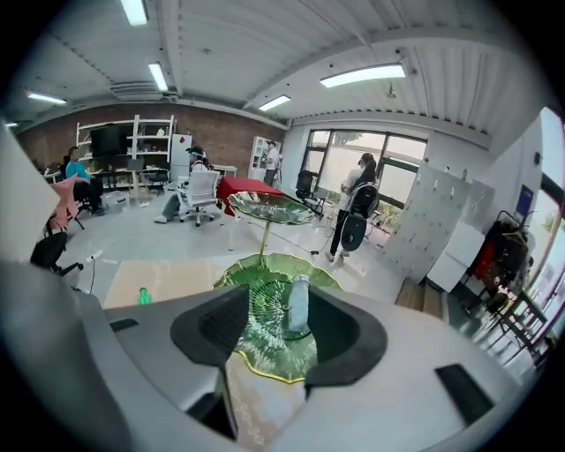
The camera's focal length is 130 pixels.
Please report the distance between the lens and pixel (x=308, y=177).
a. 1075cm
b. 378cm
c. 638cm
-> b
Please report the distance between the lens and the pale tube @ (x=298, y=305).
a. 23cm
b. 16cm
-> b
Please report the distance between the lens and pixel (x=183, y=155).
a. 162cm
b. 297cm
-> b
